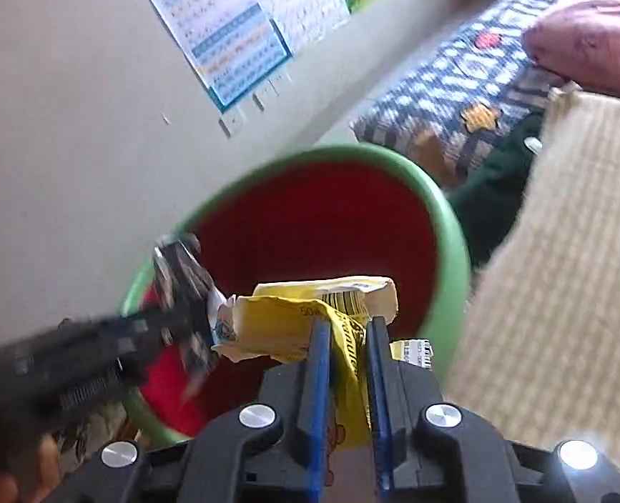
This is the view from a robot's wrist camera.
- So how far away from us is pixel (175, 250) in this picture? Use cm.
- 22.5 cm.
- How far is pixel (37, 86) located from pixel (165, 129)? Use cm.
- 50.4 cm.
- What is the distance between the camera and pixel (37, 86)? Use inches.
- 44.8 in.
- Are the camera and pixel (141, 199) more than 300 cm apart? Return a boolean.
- False
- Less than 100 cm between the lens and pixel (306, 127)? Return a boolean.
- False
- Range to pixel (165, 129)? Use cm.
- 148.9 cm.
